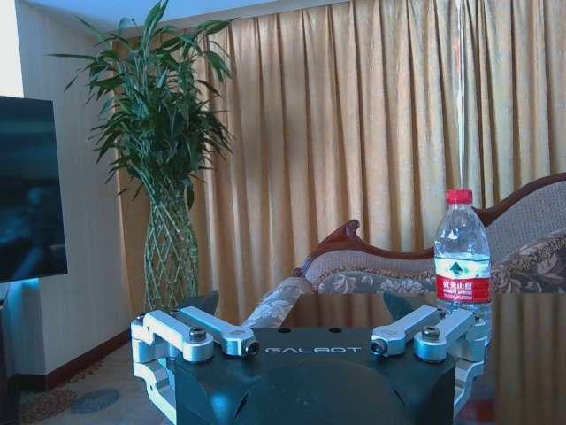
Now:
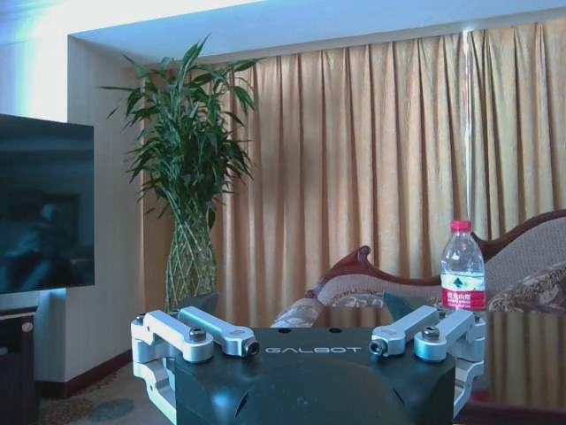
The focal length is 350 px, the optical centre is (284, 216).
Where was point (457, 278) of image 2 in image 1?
[455, 263]
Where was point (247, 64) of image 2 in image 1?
[219, 25]
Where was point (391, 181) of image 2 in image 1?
[380, 149]
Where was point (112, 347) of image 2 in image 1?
[96, 335]
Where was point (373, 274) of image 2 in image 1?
[363, 250]
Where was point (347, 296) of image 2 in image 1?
[335, 274]
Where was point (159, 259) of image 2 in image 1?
[141, 242]
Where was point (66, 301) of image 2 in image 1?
[40, 291]
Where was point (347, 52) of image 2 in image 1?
[329, 10]
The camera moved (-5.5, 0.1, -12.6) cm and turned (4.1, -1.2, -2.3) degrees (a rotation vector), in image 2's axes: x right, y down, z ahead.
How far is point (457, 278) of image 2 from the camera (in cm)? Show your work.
Match in image 1: (455, 263)
Lens distortion: small
With the camera's turn undone = (455, 263) rotated by (-4.1, 1.2, 2.3) degrees = (464, 297)
Disparity in y = 297 - 278 = 19 px
Pixels from centre = 297 - 216 = 81 px
Depth = (focal length * move down - pixels from centre * move ahead) / disparity = (350 * 0.1 - 81 * (-12.6)) / 19 = (35 - (-1020.6)) / 19 = 1055.6 / 19 = 55.6 cm
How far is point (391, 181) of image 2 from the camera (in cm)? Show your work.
Match in image 1: (380, 149)
Lens distortion: small
With the camera's turn undone = (380, 149) rotated by (-4.1, 1.2, 2.3) degrees = (389, 178)
Disparity in y = 178 - 181 = -3 px, too small to triangulate
Estimated depth: about 245.3 cm
